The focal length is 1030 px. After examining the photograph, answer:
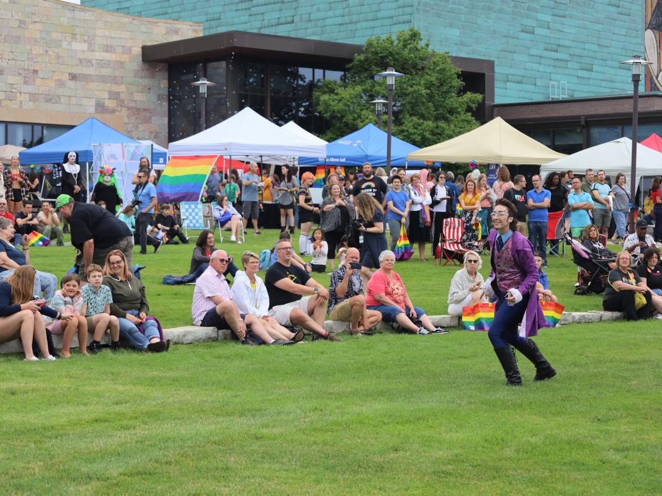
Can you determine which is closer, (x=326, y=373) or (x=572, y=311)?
(x=326, y=373)

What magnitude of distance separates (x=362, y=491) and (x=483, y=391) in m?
3.29

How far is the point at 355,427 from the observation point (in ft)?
24.8

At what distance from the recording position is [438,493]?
6010 mm

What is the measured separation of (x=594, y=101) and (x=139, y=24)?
19.2 metres

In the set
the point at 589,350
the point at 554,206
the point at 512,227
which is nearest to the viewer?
the point at 512,227

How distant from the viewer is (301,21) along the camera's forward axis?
2047 inches

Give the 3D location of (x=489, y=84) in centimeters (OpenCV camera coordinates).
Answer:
(727, -749, 4726)

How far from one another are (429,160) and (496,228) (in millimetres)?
14608

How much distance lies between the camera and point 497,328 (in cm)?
940

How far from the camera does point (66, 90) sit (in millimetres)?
40904

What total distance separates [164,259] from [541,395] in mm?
11761

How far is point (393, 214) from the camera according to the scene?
19.8 m

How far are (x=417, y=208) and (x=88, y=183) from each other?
1010 cm

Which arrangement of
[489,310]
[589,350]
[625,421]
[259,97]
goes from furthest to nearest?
[259,97], [489,310], [589,350], [625,421]

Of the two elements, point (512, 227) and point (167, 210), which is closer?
point (512, 227)

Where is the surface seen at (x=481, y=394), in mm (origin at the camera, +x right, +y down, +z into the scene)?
(1298, 1268, 8919)

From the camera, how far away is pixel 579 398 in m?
8.72

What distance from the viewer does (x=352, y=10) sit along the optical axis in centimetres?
4964

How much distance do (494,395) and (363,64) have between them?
114 feet

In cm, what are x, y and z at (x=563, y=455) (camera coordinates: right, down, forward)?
(153, 137, 681)

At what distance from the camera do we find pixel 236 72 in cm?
4065

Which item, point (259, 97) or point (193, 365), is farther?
point (259, 97)
